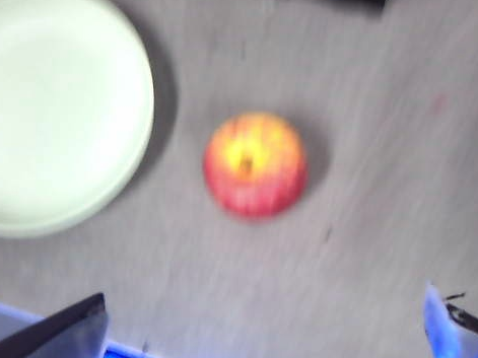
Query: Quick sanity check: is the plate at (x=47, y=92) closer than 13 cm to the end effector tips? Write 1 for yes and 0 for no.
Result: 0
